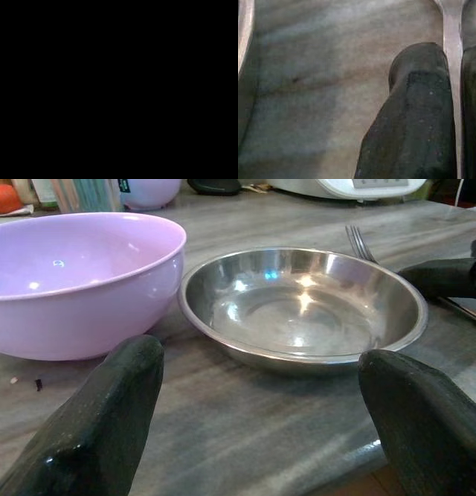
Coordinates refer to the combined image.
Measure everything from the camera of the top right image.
Report the depth value at the point at column 434, row 18. Measure in millimeters.
Answer:
119 mm
Of the point at column 473, row 36 and the point at column 299, row 71, which has the smaller depth?
Answer:
the point at column 473, row 36
Tell me how far into the scene the point at column 445, row 87 sits, measured from the camera. Measure in millimeters.
Answer:
78 mm
